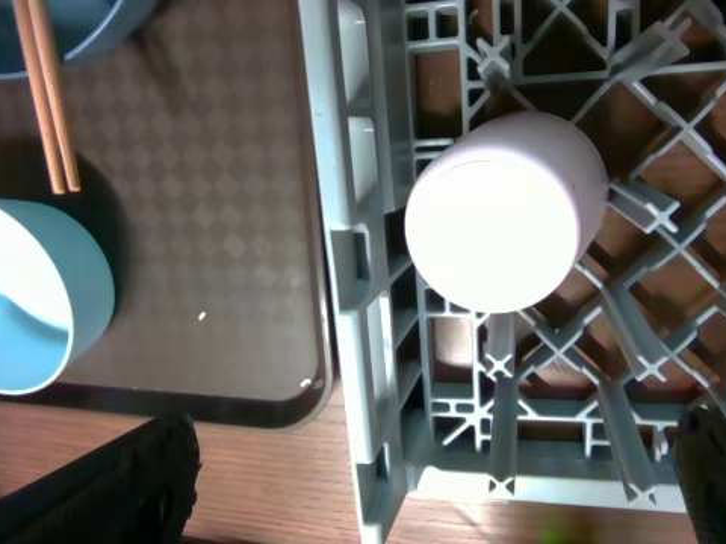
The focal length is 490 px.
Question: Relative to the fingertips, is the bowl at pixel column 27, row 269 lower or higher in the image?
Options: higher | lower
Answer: higher

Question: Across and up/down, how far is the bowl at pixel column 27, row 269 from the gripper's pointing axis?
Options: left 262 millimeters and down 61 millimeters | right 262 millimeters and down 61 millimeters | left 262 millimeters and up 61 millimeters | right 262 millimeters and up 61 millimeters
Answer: left 262 millimeters and down 61 millimeters

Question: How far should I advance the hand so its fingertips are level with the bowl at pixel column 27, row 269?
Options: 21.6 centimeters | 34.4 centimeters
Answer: 21.6 centimeters

